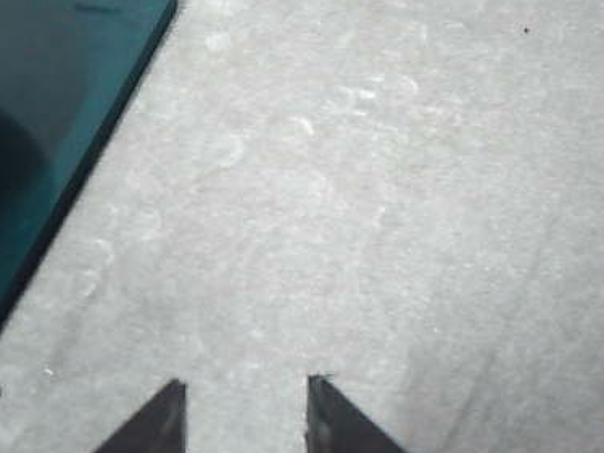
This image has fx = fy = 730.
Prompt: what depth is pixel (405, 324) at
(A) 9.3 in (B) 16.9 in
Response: (A) 9.3 in

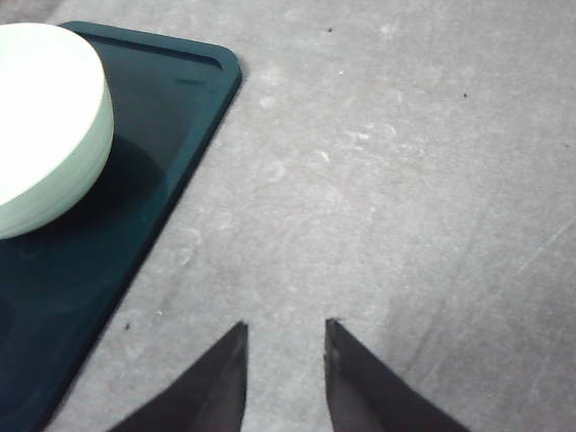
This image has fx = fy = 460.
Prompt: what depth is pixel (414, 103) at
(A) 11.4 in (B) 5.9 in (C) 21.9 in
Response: (A) 11.4 in

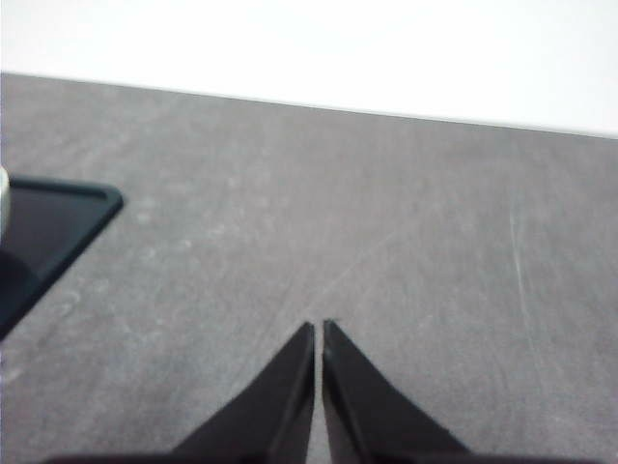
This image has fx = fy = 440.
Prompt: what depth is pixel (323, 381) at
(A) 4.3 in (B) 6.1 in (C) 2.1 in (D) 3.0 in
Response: (A) 4.3 in

